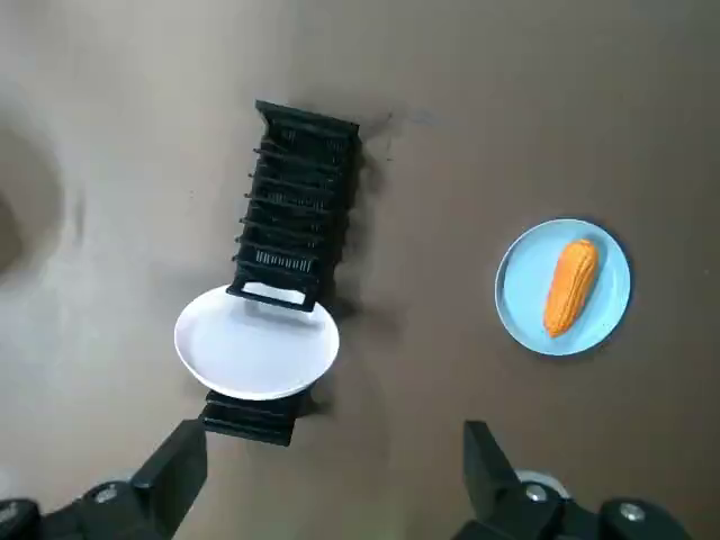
Prompt: Looking at the picture, what's the actual width of the corn?
(1) 2.1 centimetres
(2) 0.4 centimetres
(3) 4.5 centimetres
(4) 1.0 centimetres
Response: 3

Prompt: Along its longest axis, how long is the corn?
(1) 35.6 centimetres
(2) 21.7 centimetres
(3) 8.0 centimetres
(4) 13.2 centimetres
Response: 4

Prompt: Tell me how wide the light blue plate is.
(1) 18.1 centimetres
(2) 26.8 centimetres
(3) 39.7 centimetres
(4) 58.7 centimetres
Response: 1

Prompt: depth from camera for the black rack located at x=300, y=196
(1) 156.8 centimetres
(2) 31.8 centimetres
(3) 54.1 centimetres
(4) 92.1 centimetres
Response: 3

Prompt: Report the depth value at the light blue plate.
(1) 59.2 centimetres
(2) 17.6 centimetres
(3) 26.4 centimetres
(4) 39.5 centimetres
Response: 1

